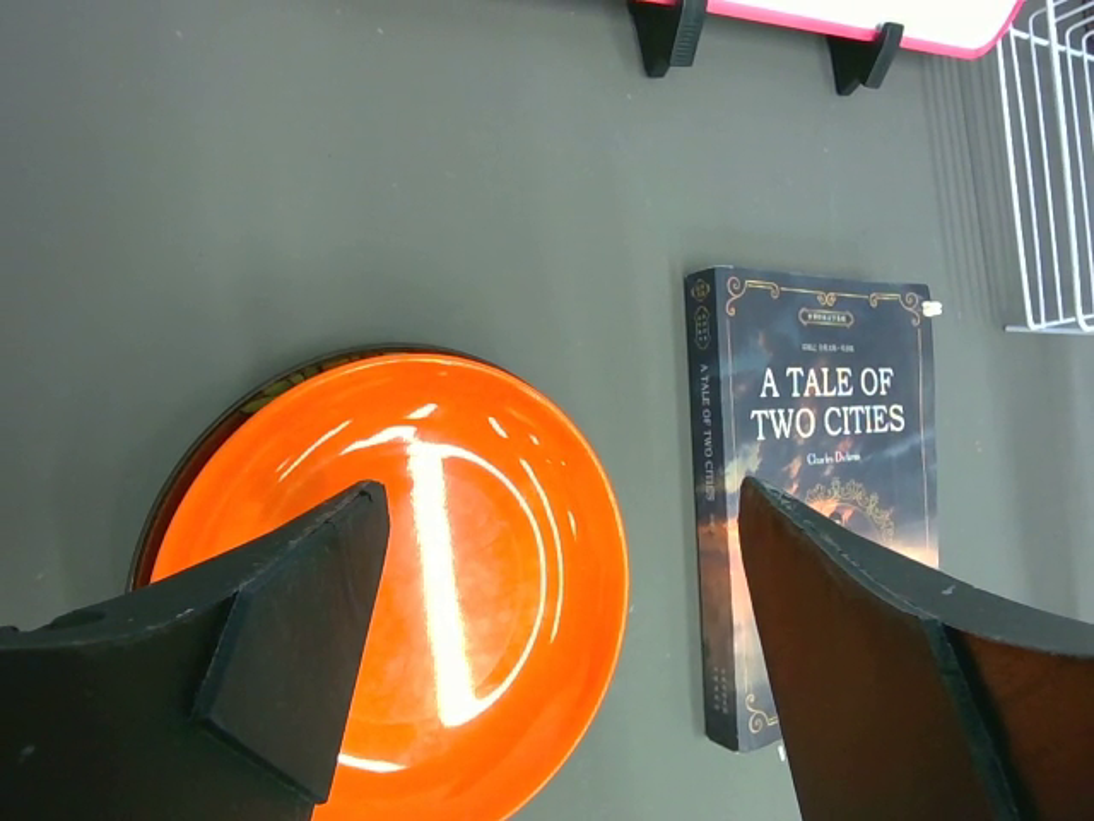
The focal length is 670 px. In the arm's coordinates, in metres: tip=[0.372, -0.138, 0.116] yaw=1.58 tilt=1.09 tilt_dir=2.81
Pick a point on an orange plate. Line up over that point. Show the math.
Orange plate: at (496, 637)
Spot straight below the gripper: (420, 496)
Gap right in the picture ≈ 0.031 m
Gap up in the picture ≈ -0.050 m
Picture right, in the arm's axes = (cos(yaw), sin(yaw)) = (cos(1.58), sin(1.58)) = (-0.009, 1.000)
Picture up, in the arm's axes = (-sin(yaw), cos(yaw)) = (-1.000, -0.009)
Move = gap right * picture right + gap up * picture up = 0.031 * (-0.009, 1.000) + (-0.050) * (-1.000, -0.009) = (0.050, 0.031) m
Target = tip + move = (0.372, -0.138) + (0.050, 0.031) = (0.422, -0.107) m
Distance to move = sqrt(0.050^2 + 0.031^2) = 0.059 m
Lined up already (within 0.02 m)? 0.059 >= 0.02, so no
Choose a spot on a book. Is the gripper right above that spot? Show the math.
Book: at (811, 368)
Spot straight below the gripper: (420, 496)
Gap right in the picture ≈ 0.185 m
Gap up in the picture ≈ 0.058 m
Picture right, in the arm's axes = (cos(yaw), sin(yaw)) = (cos(1.58), sin(1.58)) = (-0.009, 1.000)
Picture up, in the arm's axes = (-sin(yaw), cos(yaw)) = (-1.000, -0.009)
Move = gap right * picture right + gap up * picture up = 0.185 * (-0.009, 1.000) + 0.058 * (-1.000, -0.009) = (-0.060, 0.184) m
Target = tip + move = (0.372, -0.138) + (-0.060, 0.184) = (0.312, 0.046) m
Distance to move = sqrt((-0.060)^2 + 0.184^2) = 0.194 m
Lined up (within 0.02 m)? 0.194 >= 0.02, so no
